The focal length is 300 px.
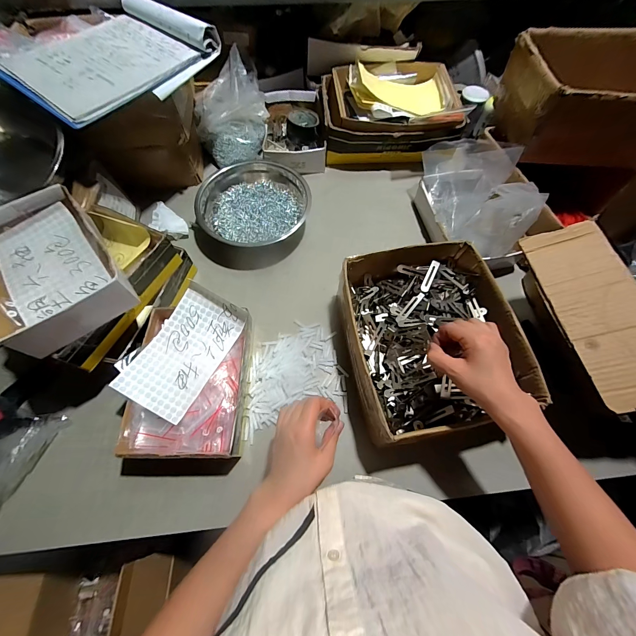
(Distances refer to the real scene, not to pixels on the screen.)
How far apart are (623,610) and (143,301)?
657mm

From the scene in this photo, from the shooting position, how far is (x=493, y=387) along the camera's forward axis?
0.347 m

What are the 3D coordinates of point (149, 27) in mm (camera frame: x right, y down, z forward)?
(-323, -558, 572)

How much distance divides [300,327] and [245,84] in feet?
1.955

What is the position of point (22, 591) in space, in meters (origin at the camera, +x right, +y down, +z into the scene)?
(-0.524, 0.484, 0.527)

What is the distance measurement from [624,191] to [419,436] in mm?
474

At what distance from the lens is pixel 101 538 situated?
17.54 inches

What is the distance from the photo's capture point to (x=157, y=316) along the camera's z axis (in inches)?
21.45

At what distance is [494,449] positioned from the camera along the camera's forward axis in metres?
0.503

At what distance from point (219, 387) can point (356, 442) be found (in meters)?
0.251

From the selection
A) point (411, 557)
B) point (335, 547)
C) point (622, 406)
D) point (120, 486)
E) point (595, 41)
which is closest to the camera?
point (411, 557)

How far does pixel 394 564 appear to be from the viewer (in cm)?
25.8

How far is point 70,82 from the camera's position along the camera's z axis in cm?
50.2

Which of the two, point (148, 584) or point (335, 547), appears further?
point (148, 584)

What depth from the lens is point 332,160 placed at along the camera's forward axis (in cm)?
77.7

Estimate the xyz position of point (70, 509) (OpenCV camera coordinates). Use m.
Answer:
(-0.382, 0.297, 0.461)

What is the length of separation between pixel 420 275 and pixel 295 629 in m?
0.522

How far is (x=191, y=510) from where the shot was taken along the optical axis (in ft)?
1.537

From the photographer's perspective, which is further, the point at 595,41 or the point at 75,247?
the point at 595,41

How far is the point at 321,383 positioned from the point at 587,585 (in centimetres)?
38.9

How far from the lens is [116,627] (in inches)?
17.31

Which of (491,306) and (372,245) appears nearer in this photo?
(491,306)

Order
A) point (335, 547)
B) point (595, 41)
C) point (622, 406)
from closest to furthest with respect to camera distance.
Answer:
point (335, 547)
point (622, 406)
point (595, 41)
